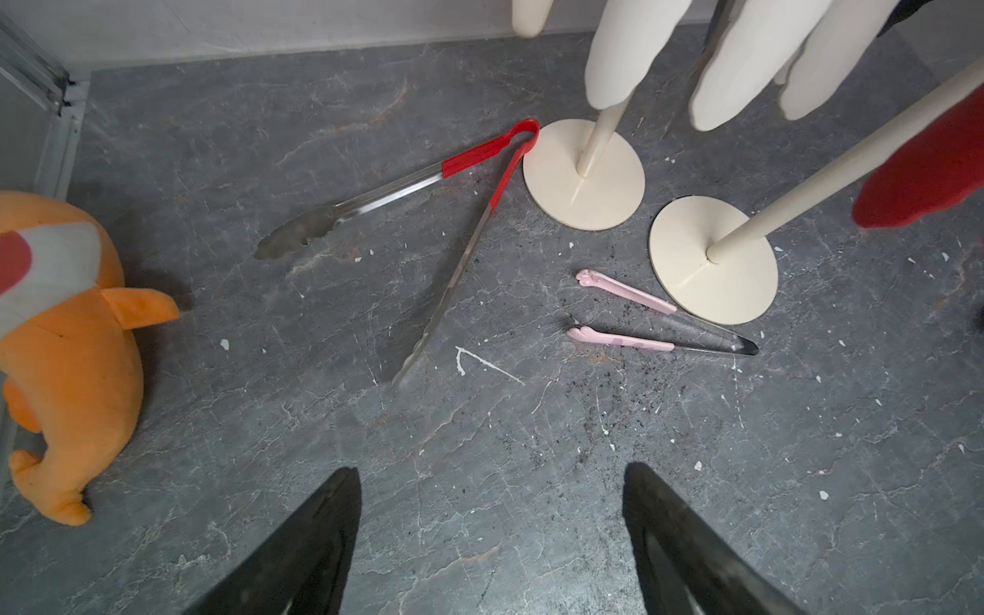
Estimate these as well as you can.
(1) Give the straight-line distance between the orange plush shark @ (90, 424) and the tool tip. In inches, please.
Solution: Looks like 12.9 inches.
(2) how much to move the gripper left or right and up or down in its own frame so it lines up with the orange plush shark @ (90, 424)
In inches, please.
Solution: Go 11.4 inches left and 4.0 inches down.
